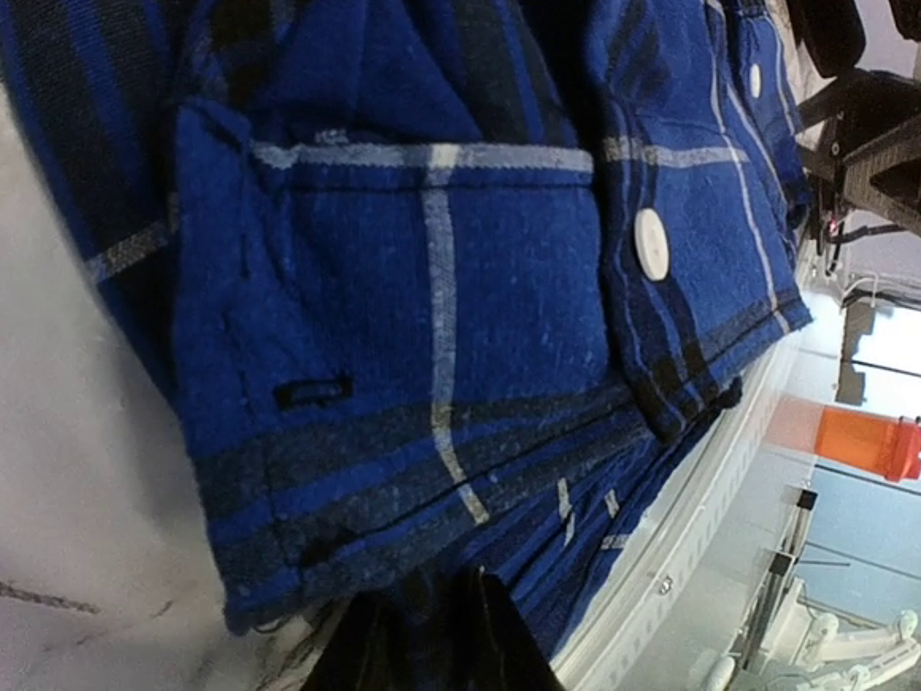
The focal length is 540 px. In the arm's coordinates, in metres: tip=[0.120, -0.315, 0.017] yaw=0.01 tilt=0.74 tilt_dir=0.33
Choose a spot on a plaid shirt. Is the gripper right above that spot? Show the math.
Plaid shirt: pixel (351, 162)
Spot straight below the gripper: (432, 599)
Offset right in the picture: about -0.017 m
Offset up in the picture: about 0.077 m
Picture right, in the arm's axes = (cos(yaw), sin(yaw)) = (cos(0.01), sin(0.01)) = (1.000, 0.010)
Picture up, in the arm's axes = (-sin(yaw), cos(yaw)) = (-0.010, 1.000)
Move = offset right * picture right + offset up * picture up = -0.017 * (1.000, 0.010) + 0.077 * (-0.010, 1.000) = (-0.018, 0.077) m
Target = tip + move = (0.120, -0.315) + (-0.018, 0.077) = (0.102, -0.238) m
Length of the move = sqrt((-0.018)^2 + 0.077^2) = 0.079 m
Lined up (within 0.02 m)? 0.079 >= 0.02, so no
